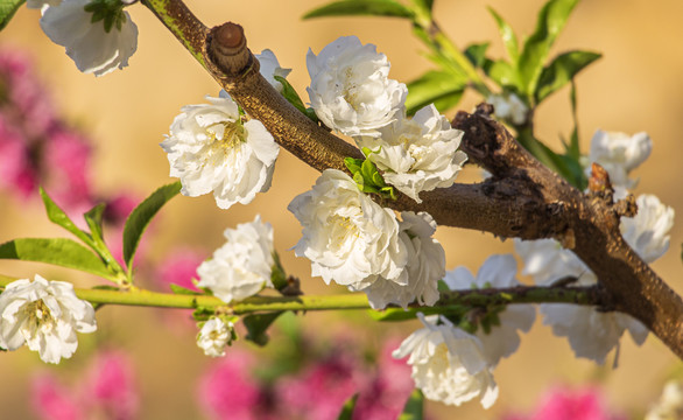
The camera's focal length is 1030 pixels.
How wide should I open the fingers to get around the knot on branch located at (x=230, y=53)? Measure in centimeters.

1.2 cm

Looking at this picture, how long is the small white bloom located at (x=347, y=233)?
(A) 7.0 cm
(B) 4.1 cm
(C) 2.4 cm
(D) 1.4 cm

B

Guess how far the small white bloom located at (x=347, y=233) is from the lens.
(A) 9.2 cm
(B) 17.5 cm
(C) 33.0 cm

C

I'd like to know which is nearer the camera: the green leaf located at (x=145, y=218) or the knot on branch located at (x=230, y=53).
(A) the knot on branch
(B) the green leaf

A

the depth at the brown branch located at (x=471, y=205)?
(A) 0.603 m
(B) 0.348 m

B

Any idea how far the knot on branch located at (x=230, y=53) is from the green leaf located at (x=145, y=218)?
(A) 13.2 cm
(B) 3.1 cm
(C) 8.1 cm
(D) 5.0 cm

A

